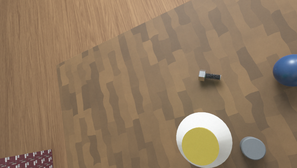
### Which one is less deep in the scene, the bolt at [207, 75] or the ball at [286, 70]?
ball

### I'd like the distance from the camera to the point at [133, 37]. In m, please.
0.403

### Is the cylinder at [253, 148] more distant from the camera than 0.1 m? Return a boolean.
true

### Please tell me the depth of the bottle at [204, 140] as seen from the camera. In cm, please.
14.3

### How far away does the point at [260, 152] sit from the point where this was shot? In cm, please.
26.1

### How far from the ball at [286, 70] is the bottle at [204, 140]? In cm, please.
20.0

